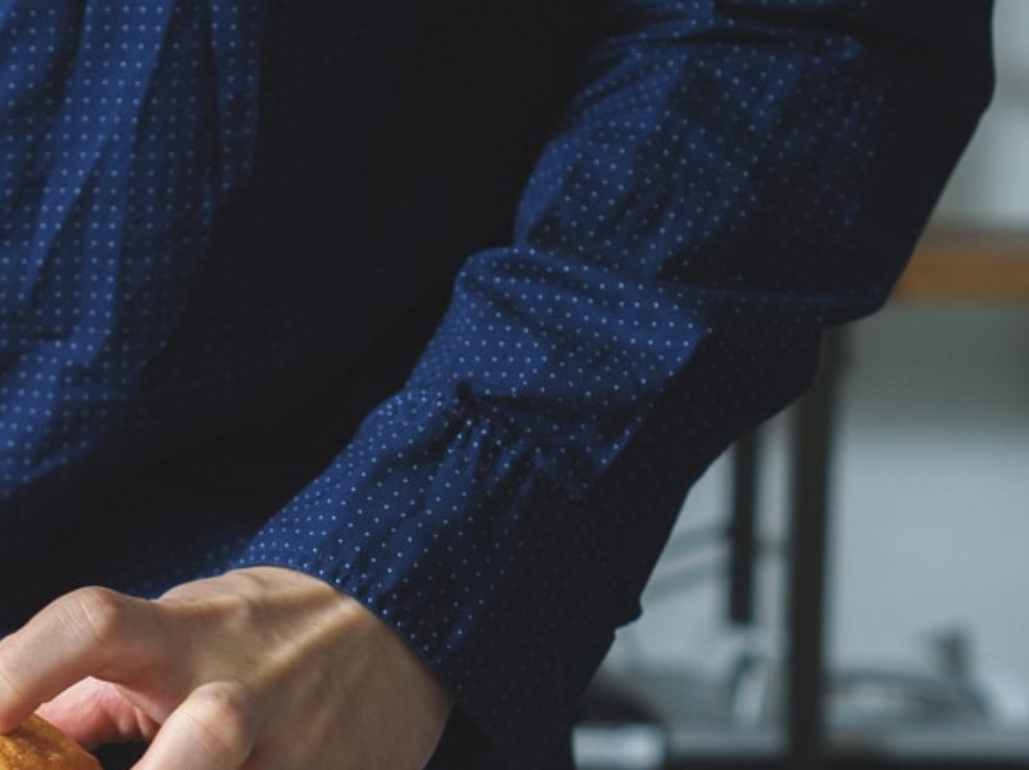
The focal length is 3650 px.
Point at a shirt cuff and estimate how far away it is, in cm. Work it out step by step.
Pixel: (475, 562)
Endpoints: (348, 450), (592, 668)
Size in the image = √((592 − 348)² + (668 − 450)²) = 327 px
Physical size ≈ 9.6 cm
Distance from the camera = focal length × physical size ÷ size in the image = 3650 × 9.6 ÷ 327 = 107.2 cm
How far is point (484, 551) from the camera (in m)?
1.061
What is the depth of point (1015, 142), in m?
2.173
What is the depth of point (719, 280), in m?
1.107
